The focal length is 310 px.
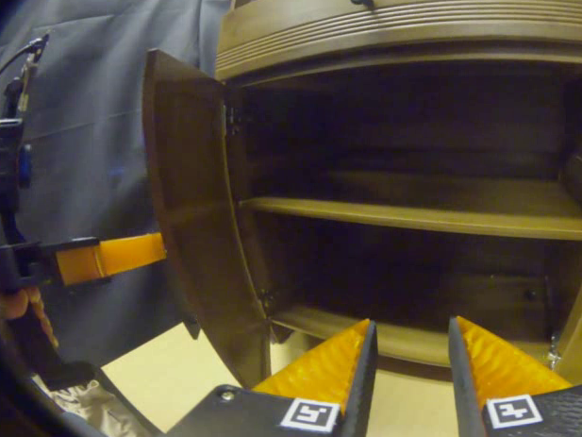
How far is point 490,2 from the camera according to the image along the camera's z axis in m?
0.116

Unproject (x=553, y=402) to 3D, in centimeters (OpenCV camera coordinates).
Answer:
(6.1, 6.1, 4.5)

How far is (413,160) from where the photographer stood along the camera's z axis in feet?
1.588

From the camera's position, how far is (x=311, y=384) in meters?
0.096

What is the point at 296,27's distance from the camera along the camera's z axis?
0.742 ft

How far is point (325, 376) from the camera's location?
101 mm

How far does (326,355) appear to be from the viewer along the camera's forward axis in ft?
0.385

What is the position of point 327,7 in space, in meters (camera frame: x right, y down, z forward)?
(0.011, -0.198, 0.200)

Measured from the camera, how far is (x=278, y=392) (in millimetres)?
93

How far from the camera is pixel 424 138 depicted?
458 millimetres

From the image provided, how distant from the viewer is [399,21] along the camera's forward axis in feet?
0.544

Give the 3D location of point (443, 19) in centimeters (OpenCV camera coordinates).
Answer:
(8.8, -15.4, 14.4)
